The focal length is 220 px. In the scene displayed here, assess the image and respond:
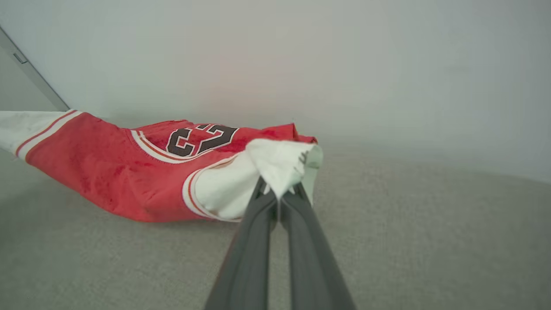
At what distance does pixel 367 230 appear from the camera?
0.719 feet

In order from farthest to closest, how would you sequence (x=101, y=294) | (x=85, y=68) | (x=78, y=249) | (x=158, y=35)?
(x=85, y=68)
(x=158, y=35)
(x=78, y=249)
(x=101, y=294)

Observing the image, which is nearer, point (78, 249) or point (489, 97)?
point (78, 249)

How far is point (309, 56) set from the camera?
36.3 cm

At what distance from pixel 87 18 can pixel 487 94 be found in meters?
0.767

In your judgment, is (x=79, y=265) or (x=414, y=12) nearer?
(x=79, y=265)

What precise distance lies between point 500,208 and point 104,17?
71.5 cm

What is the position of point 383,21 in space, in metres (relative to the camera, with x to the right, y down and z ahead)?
(0.157, -0.194, 0.301)

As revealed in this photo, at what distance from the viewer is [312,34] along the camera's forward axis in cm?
33.9

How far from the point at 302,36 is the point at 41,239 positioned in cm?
45.1

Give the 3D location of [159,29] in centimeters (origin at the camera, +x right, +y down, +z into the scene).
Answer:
(-22.3, -24.1, 40.1)

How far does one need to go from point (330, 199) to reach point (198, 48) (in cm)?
36.9

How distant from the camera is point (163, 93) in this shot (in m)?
0.511

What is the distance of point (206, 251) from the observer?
0.213 m

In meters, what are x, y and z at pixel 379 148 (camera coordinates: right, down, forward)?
(0.224, -0.015, 0.456)

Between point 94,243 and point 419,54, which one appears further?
point 419,54

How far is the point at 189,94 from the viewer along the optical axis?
49.4cm

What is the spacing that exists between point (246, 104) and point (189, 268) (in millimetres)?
346

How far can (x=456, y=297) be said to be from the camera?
0.171m

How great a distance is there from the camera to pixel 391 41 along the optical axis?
12.43 inches

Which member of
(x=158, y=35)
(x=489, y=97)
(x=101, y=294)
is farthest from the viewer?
(x=158, y=35)

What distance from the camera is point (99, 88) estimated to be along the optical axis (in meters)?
0.565

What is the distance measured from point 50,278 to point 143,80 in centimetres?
43.4
